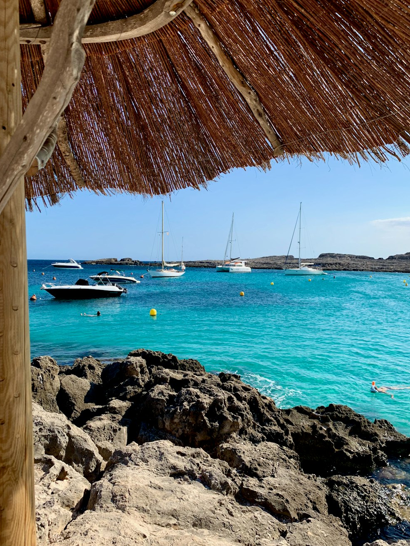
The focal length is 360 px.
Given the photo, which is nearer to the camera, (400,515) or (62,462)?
(62,462)

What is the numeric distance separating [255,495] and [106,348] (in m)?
10.7

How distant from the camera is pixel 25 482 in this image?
3.56ft

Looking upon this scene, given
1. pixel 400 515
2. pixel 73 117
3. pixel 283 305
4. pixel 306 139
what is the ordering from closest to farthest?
pixel 306 139
pixel 73 117
pixel 400 515
pixel 283 305

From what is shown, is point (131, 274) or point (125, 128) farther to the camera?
point (131, 274)

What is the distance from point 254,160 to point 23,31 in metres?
1.54

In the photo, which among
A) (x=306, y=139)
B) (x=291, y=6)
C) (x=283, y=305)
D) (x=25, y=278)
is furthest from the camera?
(x=283, y=305)

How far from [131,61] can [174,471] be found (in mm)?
2867

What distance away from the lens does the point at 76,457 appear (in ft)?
9.64

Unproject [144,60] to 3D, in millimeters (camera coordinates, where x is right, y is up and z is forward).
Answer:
(-390, 1365, 2294)

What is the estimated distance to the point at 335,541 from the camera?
235cm

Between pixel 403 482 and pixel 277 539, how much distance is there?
3.37 metres

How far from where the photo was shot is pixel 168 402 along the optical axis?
13.4ft

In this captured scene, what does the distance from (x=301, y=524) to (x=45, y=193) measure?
3.09 m

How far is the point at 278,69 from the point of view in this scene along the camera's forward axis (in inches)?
80.4

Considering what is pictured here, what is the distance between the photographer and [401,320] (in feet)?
65.7

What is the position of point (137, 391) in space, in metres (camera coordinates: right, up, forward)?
(-0.95, -1.68, 5.00)

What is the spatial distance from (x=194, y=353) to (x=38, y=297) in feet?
63.9

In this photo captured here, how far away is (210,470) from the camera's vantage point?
8.78 ft

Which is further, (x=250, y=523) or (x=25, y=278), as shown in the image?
(x=250, y=523)

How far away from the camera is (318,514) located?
2.78m

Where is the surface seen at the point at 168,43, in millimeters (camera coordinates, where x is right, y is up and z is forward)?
(-222, 1379, 2146)

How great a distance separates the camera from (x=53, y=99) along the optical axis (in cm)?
94
